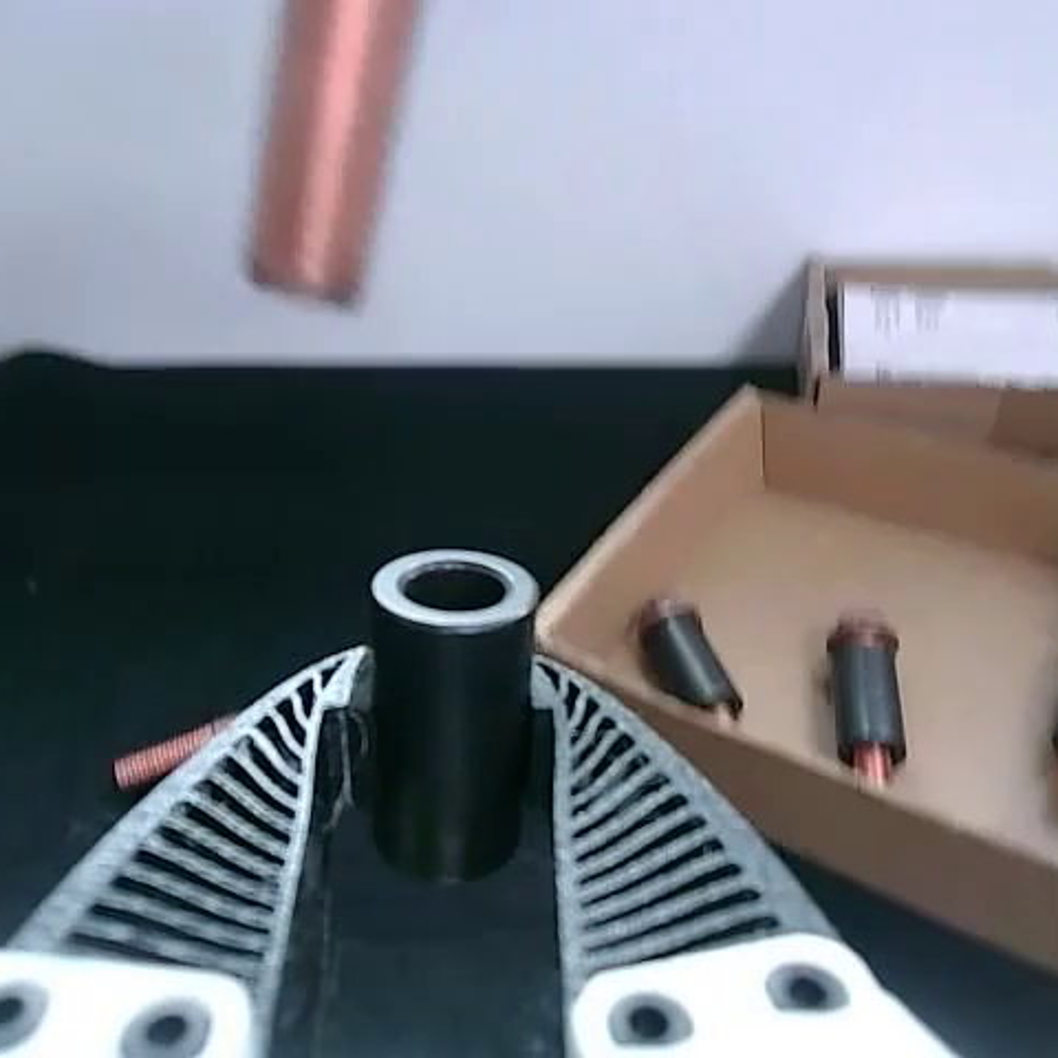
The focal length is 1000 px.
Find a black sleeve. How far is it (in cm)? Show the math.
Pixel: (455, 730)
Opposite edges: (447, 882), (456, 550)
Size in pixels = √((456 − 447)² + (882 − 550)²) = 332 px
Real size ≈ 4.2 cm
Depth = focal length × real size ÷ size in pixels = 1000 × 4.2 ÷ 332 = 12.7 cm
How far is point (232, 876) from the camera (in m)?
0.091
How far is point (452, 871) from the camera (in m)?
0.126
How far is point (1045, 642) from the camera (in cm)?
31.0
